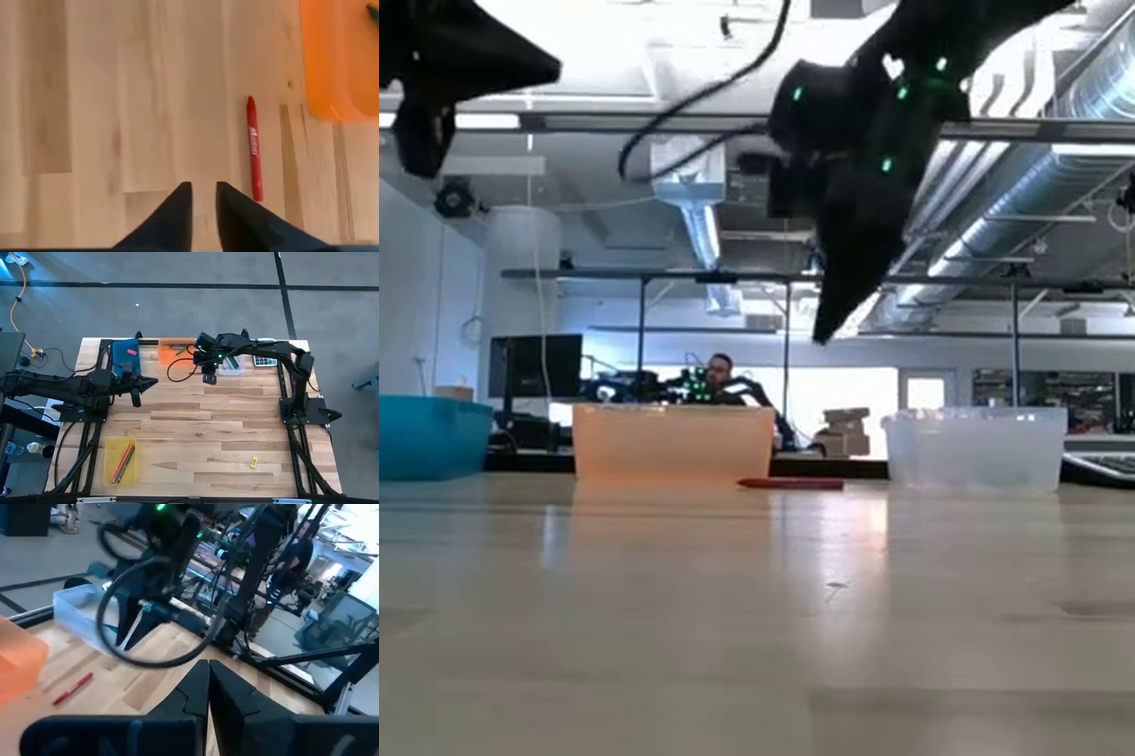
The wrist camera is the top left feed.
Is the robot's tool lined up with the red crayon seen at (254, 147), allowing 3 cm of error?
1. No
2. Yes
1
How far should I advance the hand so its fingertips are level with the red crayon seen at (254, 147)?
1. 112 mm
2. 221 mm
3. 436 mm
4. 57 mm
1
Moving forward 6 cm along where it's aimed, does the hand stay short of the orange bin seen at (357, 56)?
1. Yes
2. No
1
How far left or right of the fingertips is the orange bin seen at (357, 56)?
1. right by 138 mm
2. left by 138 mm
1
